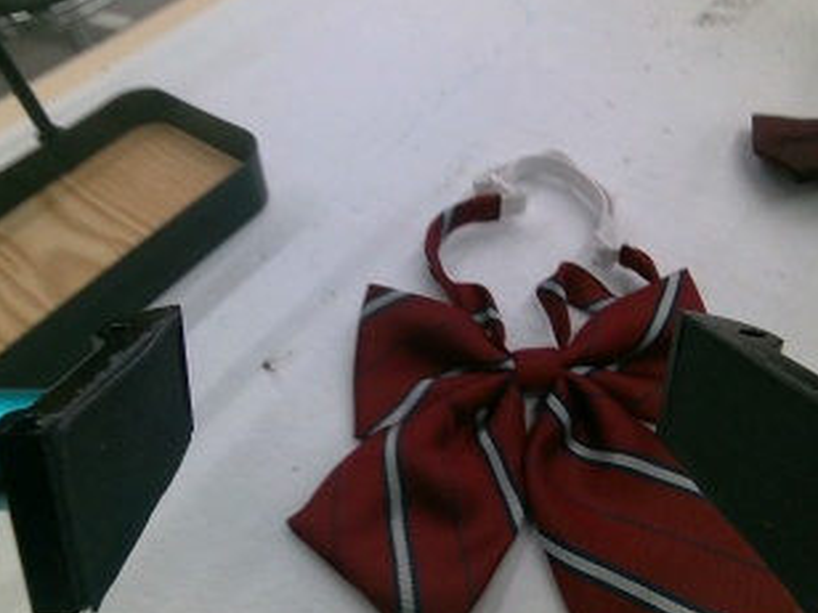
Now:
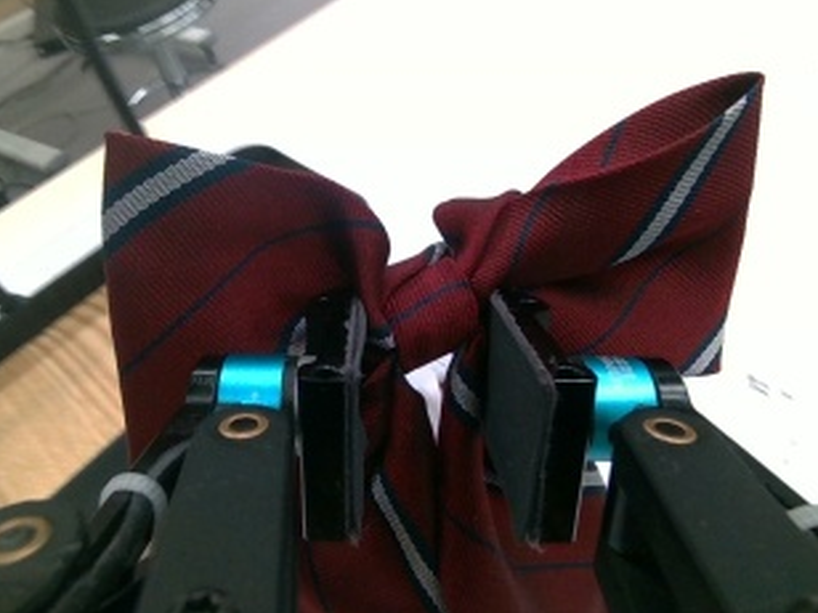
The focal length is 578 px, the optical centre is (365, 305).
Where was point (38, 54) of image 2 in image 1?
out of view
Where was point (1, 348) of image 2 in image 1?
out of view
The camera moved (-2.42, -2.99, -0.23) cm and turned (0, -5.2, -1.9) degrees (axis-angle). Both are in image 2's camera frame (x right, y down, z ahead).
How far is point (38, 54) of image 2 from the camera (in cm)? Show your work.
In image 1: out of view, so can't triangulate
Estimated depth: about 186.5 cm
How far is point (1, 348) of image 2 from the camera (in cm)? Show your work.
In image 1: out of view, so can't triangulate
Estimated depth: about 25.9 cm
